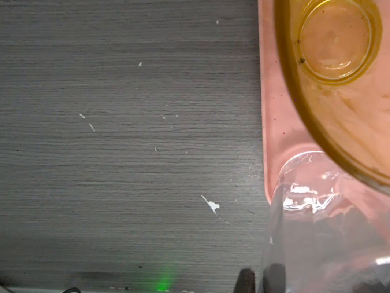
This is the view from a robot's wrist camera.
1. Let me know the depth of the wood-grain tabletop at pixel (x=71, y=86). Reply in plain English.
It's 23.3 centimetres away.
2. Let me know the depth of the point at (x=329, y=36). Reply in plain English.
It's 15.7 centimetres away.
3. Let me know the depth of the point at (x=37, y=287). Reply in plain English.
It's 32.2 centimetres away.
4. Let me know the depth of the point at (x=197, y=135). Reply in plain English.
It's 21.3 centimetres away.
5. Let me know the depth of the point at (x=77, y=21). Reply in plain English.
It's 21.4 centimetres away.
6. Let me know the depth of the point at (x=97, y=216). Reply in plain English.
It's 26.9 centimetres away.
